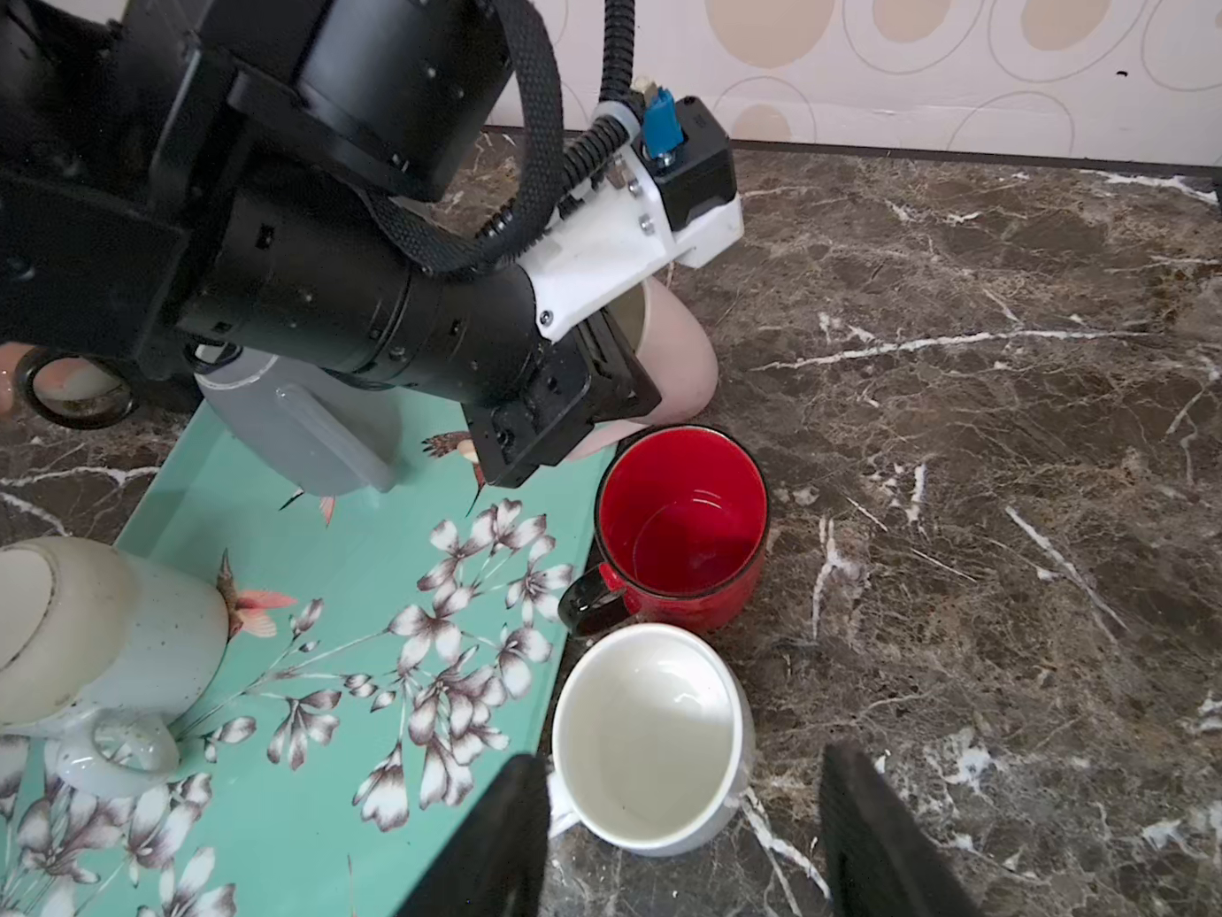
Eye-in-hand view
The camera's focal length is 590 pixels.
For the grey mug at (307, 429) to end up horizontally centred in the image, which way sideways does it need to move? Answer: right
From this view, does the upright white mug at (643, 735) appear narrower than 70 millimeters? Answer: no
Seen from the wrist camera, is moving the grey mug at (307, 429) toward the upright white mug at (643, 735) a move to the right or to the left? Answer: right
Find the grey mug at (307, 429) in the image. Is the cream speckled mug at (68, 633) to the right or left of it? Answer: left
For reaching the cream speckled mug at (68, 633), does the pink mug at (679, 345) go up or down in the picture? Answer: down
